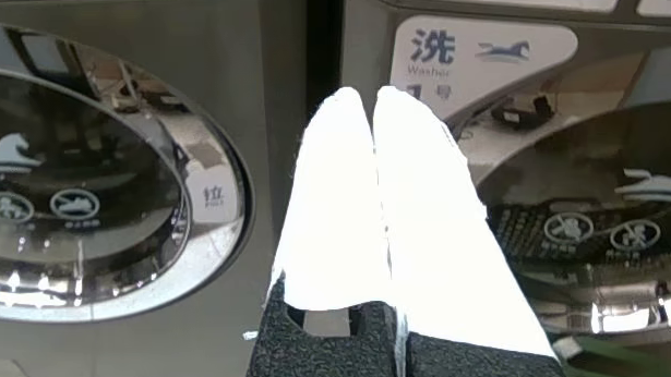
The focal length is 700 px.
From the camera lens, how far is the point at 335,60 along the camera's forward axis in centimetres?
67.4

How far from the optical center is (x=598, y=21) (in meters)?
0.56

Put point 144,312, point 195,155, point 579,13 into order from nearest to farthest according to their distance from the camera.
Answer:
point 579,13 < point 195,155 < point 144,312

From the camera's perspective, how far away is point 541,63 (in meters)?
0.60

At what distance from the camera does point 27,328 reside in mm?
1021

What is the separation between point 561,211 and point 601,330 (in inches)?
9.13

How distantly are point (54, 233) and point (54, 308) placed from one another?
6.15 inches

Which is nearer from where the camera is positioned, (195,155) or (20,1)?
(20,1)

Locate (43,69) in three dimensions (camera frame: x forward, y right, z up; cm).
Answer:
(62.8, -26.5, 10.8)

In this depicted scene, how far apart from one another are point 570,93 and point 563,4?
0.10 metres

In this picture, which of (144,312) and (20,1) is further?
(144,312)

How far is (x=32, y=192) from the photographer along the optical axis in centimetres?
78.0

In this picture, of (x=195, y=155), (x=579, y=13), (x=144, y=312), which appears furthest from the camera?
(x=144, y=312)

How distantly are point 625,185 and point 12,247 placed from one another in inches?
27.92

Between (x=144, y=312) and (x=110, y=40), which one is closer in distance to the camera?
(x=110, y=40)

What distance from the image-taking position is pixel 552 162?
2.335 ft

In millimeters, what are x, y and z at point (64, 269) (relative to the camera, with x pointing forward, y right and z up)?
(908, -348, -103)

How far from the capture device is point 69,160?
2.439ft

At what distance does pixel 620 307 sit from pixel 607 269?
0.07m

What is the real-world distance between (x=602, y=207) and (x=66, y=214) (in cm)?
60.0

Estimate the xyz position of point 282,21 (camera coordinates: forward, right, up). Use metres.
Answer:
(0.617, -0.048, 0.148)

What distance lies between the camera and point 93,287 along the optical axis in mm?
938

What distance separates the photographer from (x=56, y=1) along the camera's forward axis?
0.56 meters
